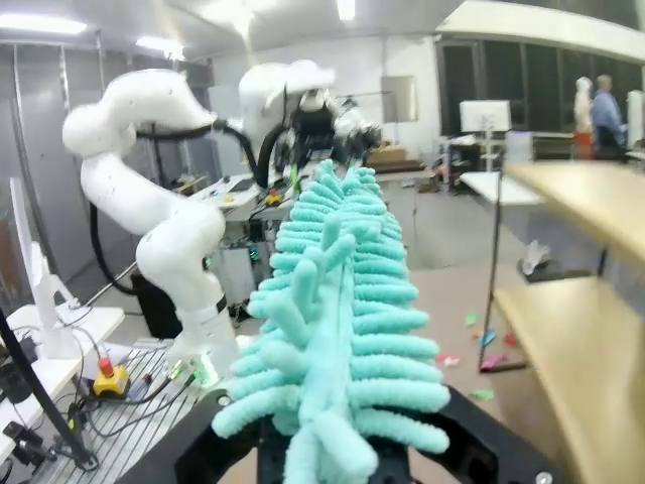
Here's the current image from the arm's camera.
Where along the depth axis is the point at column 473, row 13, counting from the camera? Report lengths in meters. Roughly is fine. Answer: approximately 4.89 m
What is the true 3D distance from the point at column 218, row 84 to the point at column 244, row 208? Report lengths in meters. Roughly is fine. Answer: approximately 4.39 m
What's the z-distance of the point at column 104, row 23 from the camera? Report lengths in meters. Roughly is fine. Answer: approximately 2.90 m
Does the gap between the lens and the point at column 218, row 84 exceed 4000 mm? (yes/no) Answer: yes
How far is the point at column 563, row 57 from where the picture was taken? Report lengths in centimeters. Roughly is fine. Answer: approximately 510 cm
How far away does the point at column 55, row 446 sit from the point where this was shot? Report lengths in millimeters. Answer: approximately 493 mm
